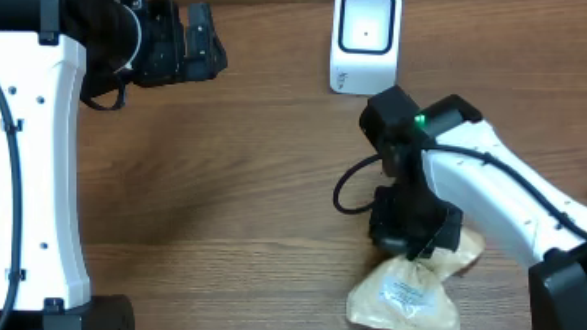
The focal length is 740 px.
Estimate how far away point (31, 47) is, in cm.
46.7
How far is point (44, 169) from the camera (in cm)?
47.6
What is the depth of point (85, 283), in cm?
51.6
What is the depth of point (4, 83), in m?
0.471
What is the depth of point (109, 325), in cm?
53.3
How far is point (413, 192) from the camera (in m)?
0.739
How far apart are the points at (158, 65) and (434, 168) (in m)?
0.253
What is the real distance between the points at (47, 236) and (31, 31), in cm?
12.9
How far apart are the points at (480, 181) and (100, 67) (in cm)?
32.2
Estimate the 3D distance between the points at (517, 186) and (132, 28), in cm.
33.2
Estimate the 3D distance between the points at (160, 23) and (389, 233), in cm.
33.8
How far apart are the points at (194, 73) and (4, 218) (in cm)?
23.8
